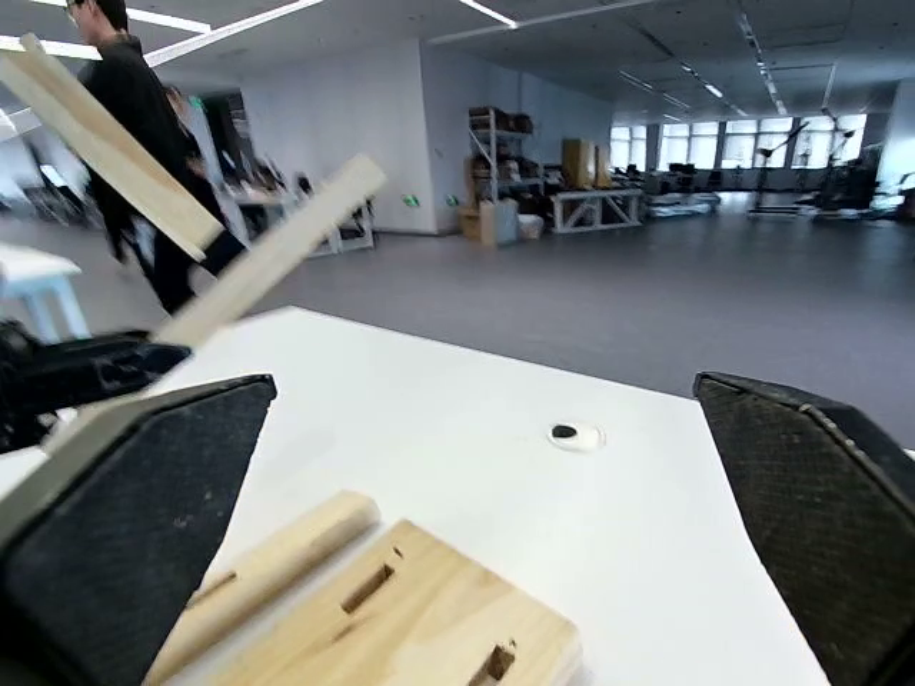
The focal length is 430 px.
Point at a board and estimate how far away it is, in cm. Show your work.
Position in the image: (300, 546)
Edge pixels: (237, 562), (267, 602)
Span in the image = √((267 − 237)² + (602 − 562)²) = 50 px
Real span ≈ 3.1 cm
Depth = focal length × real span / span in the image = 430 × 3.1 / 50 = 26.7 cm
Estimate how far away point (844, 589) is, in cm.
5.7
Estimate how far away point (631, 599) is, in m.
0.262
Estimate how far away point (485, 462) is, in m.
0.395
